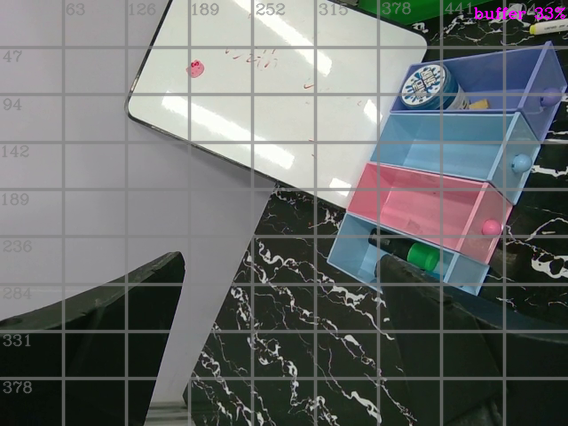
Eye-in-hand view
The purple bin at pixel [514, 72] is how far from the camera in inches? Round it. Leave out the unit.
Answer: 15
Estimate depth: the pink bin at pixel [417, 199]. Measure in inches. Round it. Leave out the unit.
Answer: 19
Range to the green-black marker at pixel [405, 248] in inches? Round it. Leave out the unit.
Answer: 18
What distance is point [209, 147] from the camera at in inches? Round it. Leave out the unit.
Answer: 22
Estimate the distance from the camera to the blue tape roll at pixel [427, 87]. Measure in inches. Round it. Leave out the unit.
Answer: 17
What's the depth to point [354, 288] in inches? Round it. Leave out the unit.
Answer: 20
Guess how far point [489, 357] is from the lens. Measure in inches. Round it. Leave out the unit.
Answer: 3
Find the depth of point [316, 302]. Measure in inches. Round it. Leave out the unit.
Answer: 22
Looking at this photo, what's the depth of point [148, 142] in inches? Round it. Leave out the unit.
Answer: 24
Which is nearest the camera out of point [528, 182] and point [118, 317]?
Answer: point [118, 317]
